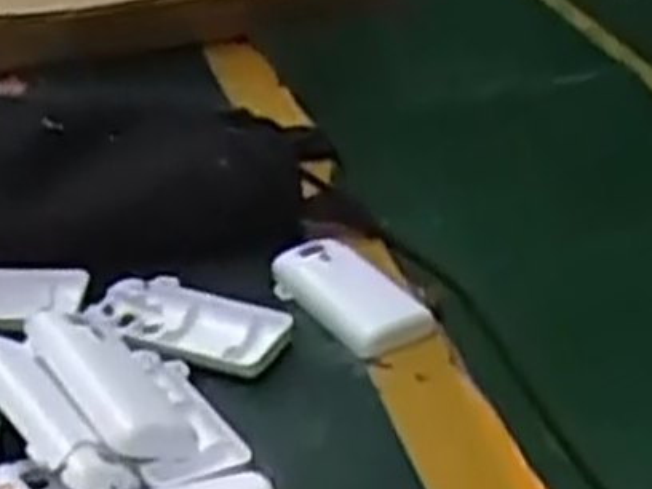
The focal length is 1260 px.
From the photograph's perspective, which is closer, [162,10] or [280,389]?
[280,389]

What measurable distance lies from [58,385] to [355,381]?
13.7 centimetres

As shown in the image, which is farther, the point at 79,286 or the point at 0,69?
the point at 0,69

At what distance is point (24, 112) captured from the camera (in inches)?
27.46

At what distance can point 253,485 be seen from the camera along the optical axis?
46.9cm

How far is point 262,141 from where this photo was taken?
0.72 metres

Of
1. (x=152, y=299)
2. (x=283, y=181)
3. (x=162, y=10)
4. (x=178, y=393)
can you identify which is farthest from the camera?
(x=162, y=10)

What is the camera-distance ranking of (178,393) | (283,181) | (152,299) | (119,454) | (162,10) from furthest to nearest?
(162,10) → (283,181) → (152,299) → (178,393) → (119,454)

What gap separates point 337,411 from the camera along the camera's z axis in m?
0.56

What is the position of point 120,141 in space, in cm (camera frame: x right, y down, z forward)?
(-10.9, -5.4, 67.1)

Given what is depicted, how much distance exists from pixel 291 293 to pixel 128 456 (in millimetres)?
165

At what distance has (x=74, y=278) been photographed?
25.78 inches

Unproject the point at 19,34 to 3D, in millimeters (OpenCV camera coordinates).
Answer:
(-229, -157, 957)

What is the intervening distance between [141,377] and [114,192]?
0.15 m

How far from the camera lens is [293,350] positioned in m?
0.59

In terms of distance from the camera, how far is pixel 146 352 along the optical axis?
0.58 meters

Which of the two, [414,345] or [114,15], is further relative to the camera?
[114,15]

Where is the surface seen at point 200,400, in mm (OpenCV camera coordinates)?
(-56, 69, 557)

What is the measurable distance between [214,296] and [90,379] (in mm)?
105

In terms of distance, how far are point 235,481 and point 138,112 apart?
0.29m

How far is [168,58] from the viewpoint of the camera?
978 millimetres

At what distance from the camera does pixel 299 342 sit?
59.8cm

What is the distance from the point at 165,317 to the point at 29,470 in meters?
0.13
